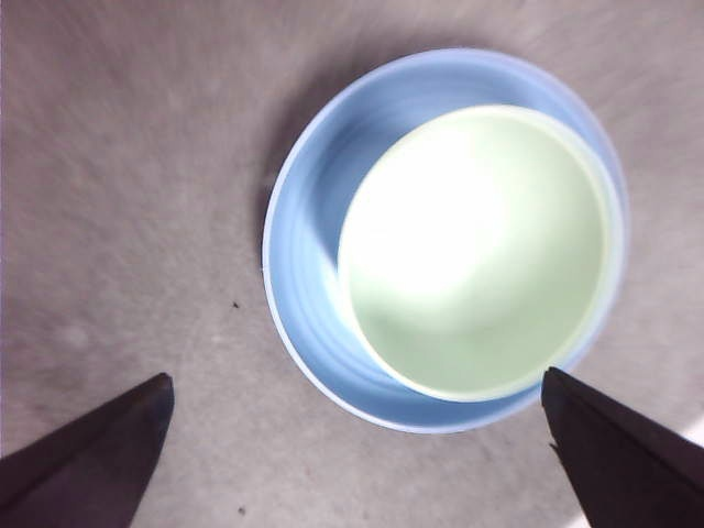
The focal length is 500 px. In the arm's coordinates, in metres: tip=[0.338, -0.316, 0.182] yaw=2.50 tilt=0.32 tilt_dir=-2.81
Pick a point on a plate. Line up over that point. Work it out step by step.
Plate: at (309, 253)
Going straight down, the gripper lands at: (312, 293)
Offset right in the image: about -0.001 m
Offset up in the image: about 0.022 m
Image right, in the arm's axes = (cos(yaw), sin(yaw)) = (cos(2.50), sin(2.50)) = (-0.801, 0.598)
Image up, in the arm's axes = (-sin(yaw), cos(yaw)) = (-0.598, -0.801)
Move = offset right * image right + offset up * image up = -0.001 * (-0.801, 0.598) + 0.022 * (-0.598, -0.801) = (-0.012, -0.018) m
New position = tip + move = (0.338, -0.316) + (-0.012, -0.018) = (0.326, -0.334) m
Distance to move = sqrt((-0.012)^2 + (-0.018)^2) = 0.022 m
Lined up already (within 0.02 m)? 0.022 >= 0.02, so no
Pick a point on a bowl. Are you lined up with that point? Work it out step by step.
Bowl: at (479, 248)
Going straight down, the gripper lands at: (312, 293)
Offset right in the image: about 0.099 m
Offset up in the image: about 0.023 m
Image right, in the arm's axes = (cos(yaw), sin(yaw)) = (cos(2.50), sin(2.50)) = (-0.801, 0.598)
Image up, in the arm's axes = (-sin(yaw), cos(yaw)) = (-0.598, -0.801)
Move = offset right * image right + offset up * image up = 0.099 * (-0.801, 0.598) + 0.023 * (-0.598, -0.801) = (-0.093, 0.041) m
New position = tip + move = (0.338, -0.316) + (-0.093, 0.041) = (0.245, -0.275) m
Distance to move = sqrt((-0.093)^2 + 0.041^2) = 0.102 m
Lined up (within 0.02 m)? 0.102 >= 0.02, so no
